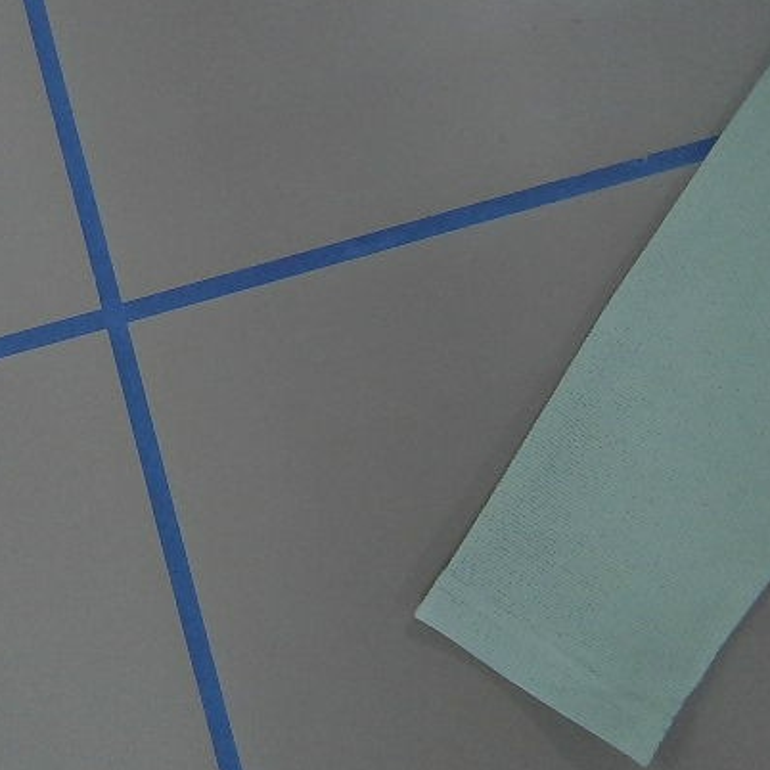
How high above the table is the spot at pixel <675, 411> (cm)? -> 0.0 centimetres.
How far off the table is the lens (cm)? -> 42.1 centimetres.
